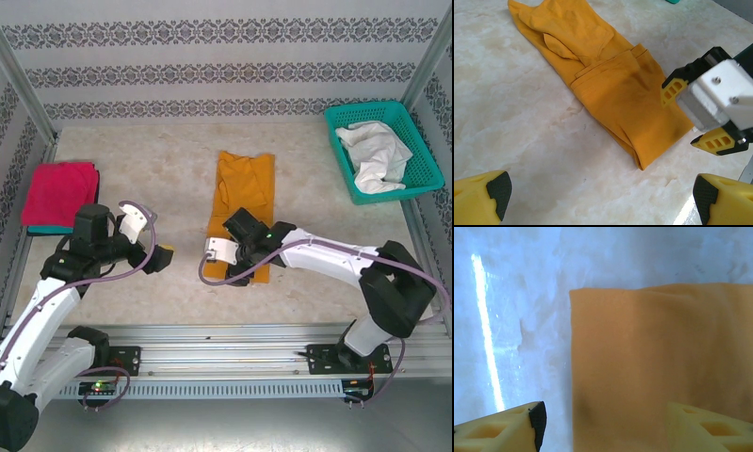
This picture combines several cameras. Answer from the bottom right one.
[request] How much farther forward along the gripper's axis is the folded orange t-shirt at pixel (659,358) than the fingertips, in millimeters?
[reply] 49 millimeters
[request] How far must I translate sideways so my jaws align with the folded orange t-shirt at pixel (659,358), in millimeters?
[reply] Right 41 millimeters
